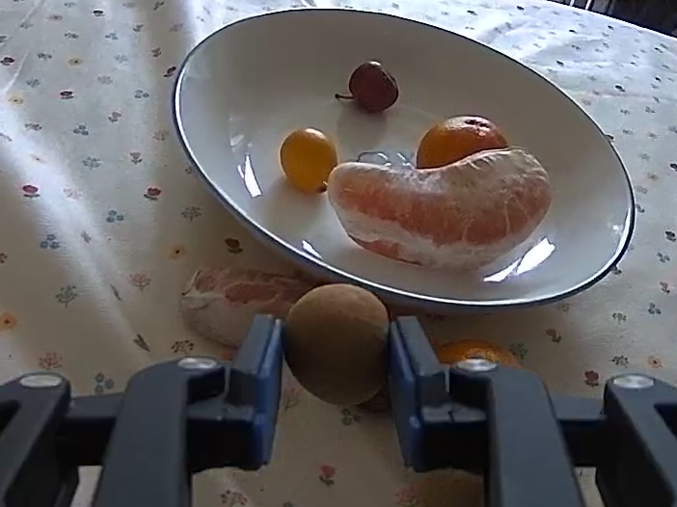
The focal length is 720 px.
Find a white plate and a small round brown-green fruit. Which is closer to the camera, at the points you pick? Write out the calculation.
White plate: pixel (263, 79), depth ≈ 33.9 cm
Small round brown-green fruit: pixel (338, 327), depth ≈ 14.0 cm
Comparison: 14.0 < 33.9
Answer: small round brown-green fruit
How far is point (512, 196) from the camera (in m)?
0.281
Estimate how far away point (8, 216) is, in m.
0.247
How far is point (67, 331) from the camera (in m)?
0.220
